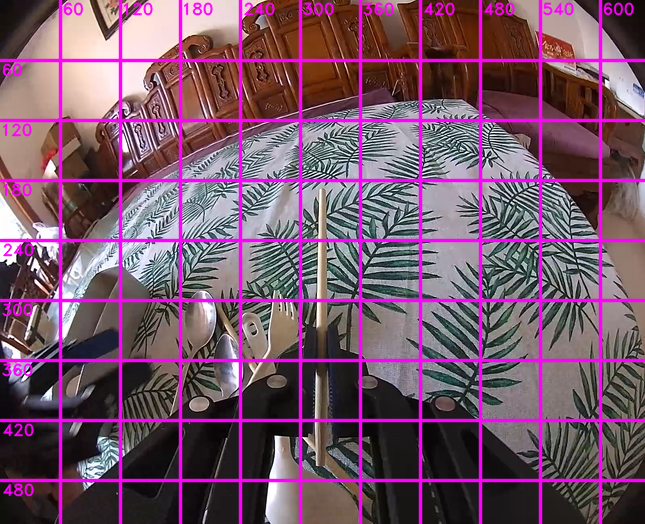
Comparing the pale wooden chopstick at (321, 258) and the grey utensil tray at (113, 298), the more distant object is the grey utensil tray.
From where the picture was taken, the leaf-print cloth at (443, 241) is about 18.4 centimeters away.
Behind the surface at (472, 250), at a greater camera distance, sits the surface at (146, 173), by 110.4 centimeters.
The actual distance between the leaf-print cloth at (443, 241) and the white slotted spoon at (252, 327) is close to 16.4 centimeters.
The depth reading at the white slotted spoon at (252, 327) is 17.6 centimeters.
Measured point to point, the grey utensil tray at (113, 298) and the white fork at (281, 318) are 19.9 centimeters apart.
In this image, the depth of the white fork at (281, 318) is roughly 17.6 centimeters.
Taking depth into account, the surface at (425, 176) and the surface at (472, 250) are 11.3 centimeters apart.
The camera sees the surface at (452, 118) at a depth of 32.6 centimeters.
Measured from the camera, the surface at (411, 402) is 7.1 centimeters away.
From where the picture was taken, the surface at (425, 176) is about 24.1 centimeters away.
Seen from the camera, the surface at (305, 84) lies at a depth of 88.4 centimeters.
